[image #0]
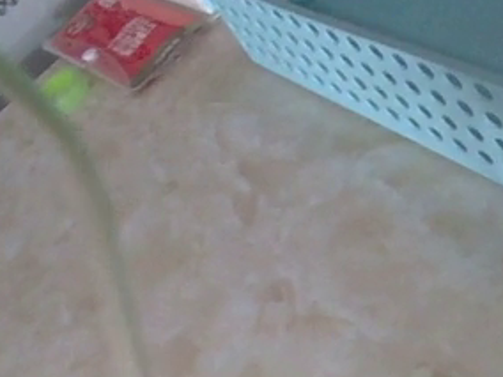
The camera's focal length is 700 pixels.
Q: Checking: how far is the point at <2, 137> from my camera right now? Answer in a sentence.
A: From the lens, the point at <2, 137> is about 22.5 in away.
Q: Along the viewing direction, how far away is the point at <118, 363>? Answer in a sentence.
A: The point at <118, 363> sits 13.9 in from the camera.
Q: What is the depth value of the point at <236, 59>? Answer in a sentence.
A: From where the picture was taken, the point at <236, 59> is about 18.9 in away.
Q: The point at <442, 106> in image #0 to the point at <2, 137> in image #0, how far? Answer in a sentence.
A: The distance of the point at <442, 106> in image #0 from the point at <2, 137> in image #0 is about 15.5 in.
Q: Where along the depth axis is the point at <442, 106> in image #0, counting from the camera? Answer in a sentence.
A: The point at <442, 106> in image #0 appears at a camera distance of 11.4 in.
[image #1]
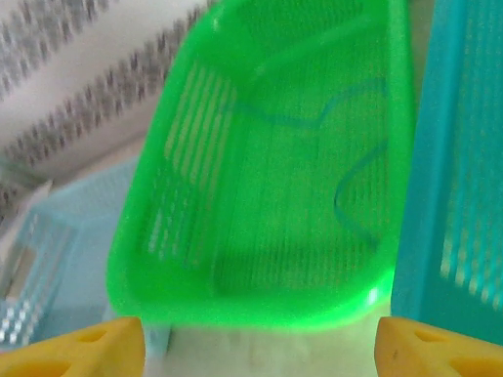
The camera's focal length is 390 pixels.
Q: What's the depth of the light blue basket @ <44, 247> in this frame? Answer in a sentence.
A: Measured from the camera, the light blue basket @ <44, 247> is 22.4 in away.
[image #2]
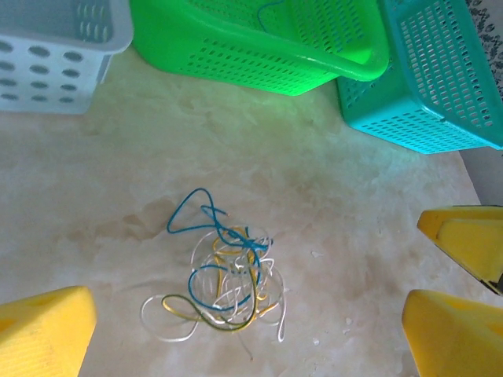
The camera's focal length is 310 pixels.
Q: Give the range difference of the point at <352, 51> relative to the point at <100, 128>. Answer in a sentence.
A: The point at <352, 51> is farther from the camera than the point at <100, 128> by 3.6 in.
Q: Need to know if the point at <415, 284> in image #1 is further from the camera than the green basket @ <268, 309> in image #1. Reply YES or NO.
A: NO.
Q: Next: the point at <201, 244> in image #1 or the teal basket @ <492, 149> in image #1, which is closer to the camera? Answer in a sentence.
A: In the comparison between the point at <201, 244> in image #1 and the teal basket @ <492, 149> in image #1, the closer to the camera is the teal basket @ <492, 149> in image #1.
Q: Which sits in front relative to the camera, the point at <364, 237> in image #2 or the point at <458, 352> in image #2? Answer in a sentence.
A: Of the point at <364, 237> in image #2 and the point at <458, 352> in image #2, the lower depth value goes to the point at <458, 352> in image #2.
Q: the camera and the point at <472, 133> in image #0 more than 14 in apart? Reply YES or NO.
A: NO.
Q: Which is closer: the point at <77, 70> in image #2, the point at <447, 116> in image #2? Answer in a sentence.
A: Out of the point at <77, 70> in image #2 and the point at <447, 116> in image #2, closest to the camera is the point at <77, 70> in image #2.
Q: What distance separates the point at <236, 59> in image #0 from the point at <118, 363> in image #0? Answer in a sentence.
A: Measured point to point, the point at <236, 59> in image #0 and the point at <118, 363> in image #0 are 8.8 in apart.
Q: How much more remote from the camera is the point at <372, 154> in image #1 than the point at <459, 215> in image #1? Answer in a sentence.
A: From the camera, the point at <372, 154> in image #1 is more distant than the point at <459, 215> in image #1 by 5.7 in.
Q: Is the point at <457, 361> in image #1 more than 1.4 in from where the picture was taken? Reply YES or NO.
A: YES.
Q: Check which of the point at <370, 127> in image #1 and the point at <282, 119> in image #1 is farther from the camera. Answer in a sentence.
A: Between the point at <370, 127> in image #1 and the point at <282, 119> in image #1, the greater distance from the camera belongs to the point at <282, 119> in image #1.
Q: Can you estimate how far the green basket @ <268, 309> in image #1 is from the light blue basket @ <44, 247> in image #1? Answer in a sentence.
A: The distance separating the light blue basket @ <44, 247> in image #1 and the green basket @ <268, 309> in image #1 is roughly 18.8 in.
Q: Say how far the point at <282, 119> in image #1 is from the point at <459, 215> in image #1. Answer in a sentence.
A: The 3D distance between the point at <282, 119> in image #1 and the point at <459, 215> in image #1 comes to 10.6 in.
